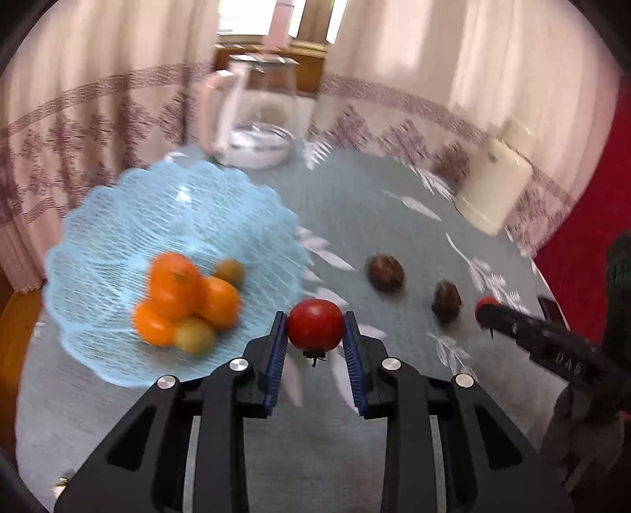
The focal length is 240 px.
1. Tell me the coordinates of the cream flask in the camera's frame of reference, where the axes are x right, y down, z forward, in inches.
14.2, -5.3, 14.2
